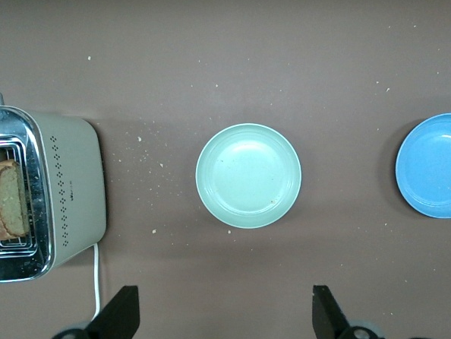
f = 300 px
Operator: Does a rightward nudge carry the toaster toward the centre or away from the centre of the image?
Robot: Toward the centre.
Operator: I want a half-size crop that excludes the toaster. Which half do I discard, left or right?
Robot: Left.
